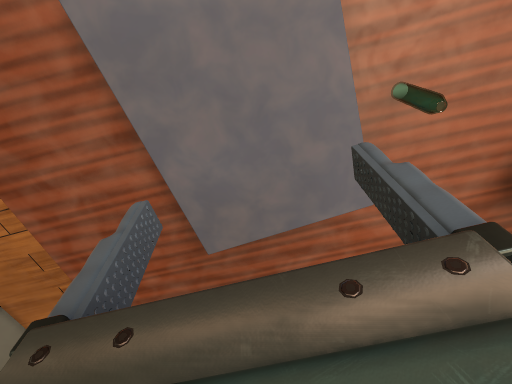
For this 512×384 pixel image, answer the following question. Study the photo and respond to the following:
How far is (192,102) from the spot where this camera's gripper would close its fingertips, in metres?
0.21

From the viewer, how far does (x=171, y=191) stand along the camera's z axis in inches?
14.86

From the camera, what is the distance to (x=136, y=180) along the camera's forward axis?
398 mm

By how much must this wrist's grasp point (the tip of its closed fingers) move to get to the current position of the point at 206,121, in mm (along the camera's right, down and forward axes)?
(-56, -82, 180)

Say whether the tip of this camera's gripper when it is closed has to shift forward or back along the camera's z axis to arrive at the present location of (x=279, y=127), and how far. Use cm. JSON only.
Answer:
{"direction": "forward", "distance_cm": 18.7}

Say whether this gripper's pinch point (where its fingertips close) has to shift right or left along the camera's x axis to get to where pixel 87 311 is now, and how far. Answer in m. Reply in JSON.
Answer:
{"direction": "left", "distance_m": 0.053}

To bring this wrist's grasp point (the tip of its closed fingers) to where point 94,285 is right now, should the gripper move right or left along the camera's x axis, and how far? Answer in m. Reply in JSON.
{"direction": "left", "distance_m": 0.056}

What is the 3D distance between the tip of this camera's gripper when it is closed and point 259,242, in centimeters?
32.3

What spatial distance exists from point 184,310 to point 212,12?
0.30 meters

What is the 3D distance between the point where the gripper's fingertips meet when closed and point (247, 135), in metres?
0.20

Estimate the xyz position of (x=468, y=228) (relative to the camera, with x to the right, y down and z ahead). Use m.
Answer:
(0.058, 0.010, 0.076)

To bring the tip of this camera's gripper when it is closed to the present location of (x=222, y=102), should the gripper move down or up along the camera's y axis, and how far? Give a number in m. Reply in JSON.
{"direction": "up", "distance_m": 0.102}

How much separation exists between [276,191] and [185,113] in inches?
6.08

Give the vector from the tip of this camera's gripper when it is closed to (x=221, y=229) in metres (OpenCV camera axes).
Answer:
(-0.048, 0.057, 0.260)

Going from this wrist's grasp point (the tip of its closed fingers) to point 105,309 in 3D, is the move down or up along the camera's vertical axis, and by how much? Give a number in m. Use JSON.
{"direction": "down", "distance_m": 0.044}

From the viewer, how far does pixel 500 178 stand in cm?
42.2

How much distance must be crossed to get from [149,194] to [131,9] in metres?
0.23

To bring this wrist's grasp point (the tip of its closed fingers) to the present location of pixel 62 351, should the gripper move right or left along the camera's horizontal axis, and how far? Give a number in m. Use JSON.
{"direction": "left", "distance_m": 0.041}

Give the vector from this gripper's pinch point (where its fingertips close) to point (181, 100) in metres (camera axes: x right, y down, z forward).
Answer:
(-0.082, -0.103, 0.166)

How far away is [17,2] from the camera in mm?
290
